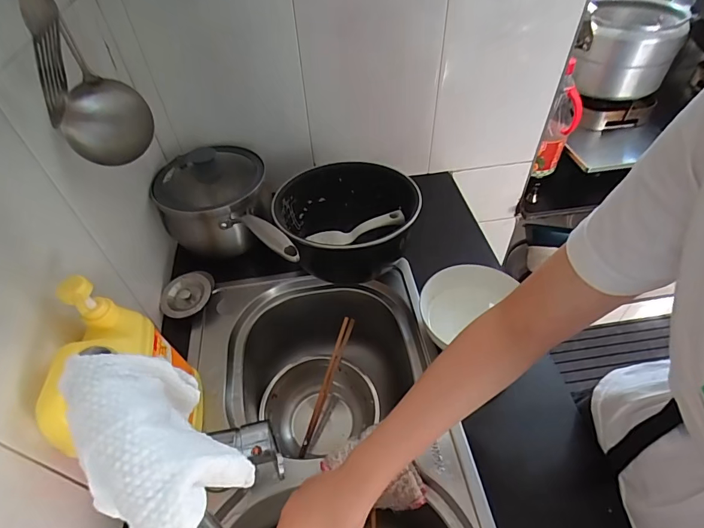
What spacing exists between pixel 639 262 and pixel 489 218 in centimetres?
78.5

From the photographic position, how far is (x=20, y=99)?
39.5 cm

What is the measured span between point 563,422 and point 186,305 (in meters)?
0.585

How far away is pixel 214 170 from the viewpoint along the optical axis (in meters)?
0.664

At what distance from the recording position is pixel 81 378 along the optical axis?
20.3 cm

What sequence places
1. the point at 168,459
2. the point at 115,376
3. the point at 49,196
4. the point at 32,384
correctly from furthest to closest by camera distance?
1. the point at 49,196
2. the point at 32,384
3. the point at 115,376
4. the point at 168,459

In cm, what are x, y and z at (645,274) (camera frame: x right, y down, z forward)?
(19.8, 0.7, 27.6)

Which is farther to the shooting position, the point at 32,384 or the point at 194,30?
the point at 194,30

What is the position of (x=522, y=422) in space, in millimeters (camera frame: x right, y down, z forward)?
(235, 220, 561)

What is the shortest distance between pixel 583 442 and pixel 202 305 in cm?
57.8

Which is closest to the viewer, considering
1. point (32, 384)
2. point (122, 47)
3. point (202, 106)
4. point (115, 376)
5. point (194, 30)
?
point (115, 376)

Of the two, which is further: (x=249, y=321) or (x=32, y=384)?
(x=249, y=321)

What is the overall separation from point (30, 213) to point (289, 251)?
0.281 metres

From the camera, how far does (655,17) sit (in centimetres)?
100.7

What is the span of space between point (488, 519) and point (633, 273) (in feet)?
1.114

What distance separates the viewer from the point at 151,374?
23.7cm

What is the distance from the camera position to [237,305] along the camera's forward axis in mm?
681

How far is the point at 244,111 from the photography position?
1.045m

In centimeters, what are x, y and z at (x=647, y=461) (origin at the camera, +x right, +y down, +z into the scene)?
(29.7, 19.9, 41.0)

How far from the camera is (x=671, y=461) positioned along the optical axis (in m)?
0.379

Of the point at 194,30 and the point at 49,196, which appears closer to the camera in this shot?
the point at 49,196

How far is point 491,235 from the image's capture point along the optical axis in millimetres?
1069

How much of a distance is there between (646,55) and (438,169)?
0.546 m
